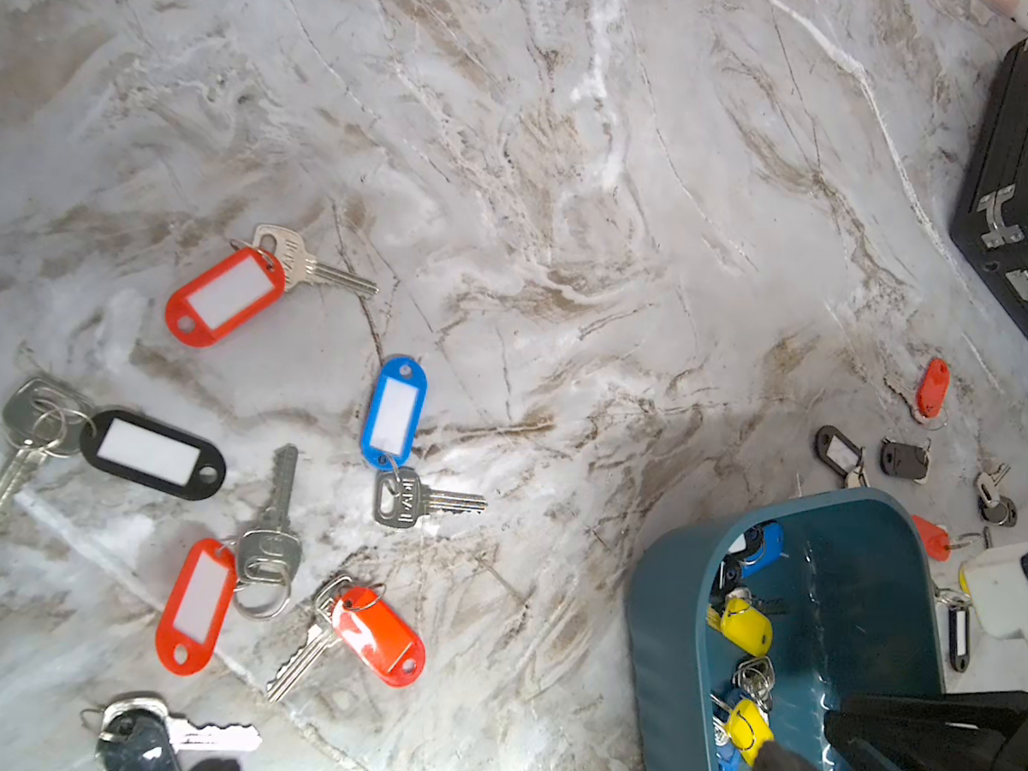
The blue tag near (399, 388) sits 254 mm from the camera.
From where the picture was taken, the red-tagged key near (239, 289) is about 229 mm away.
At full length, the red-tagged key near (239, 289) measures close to 48 mm.
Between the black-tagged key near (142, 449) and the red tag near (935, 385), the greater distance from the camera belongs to the red tag.
